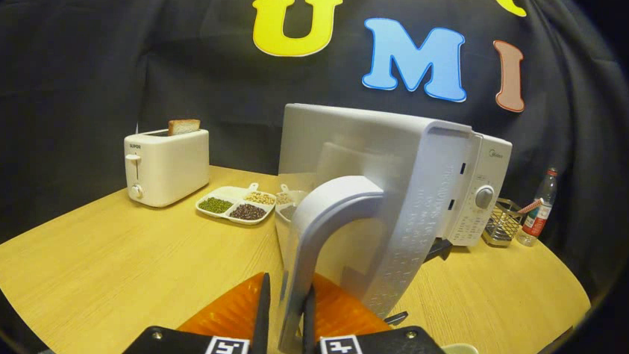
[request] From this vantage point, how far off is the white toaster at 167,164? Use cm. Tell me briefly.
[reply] Around 41cm.
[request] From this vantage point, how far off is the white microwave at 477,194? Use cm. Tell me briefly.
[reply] Around 36cm.
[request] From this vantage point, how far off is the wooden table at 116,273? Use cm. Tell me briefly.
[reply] Around 22cm.
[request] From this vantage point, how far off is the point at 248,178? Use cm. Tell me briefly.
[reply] Around 69cm.
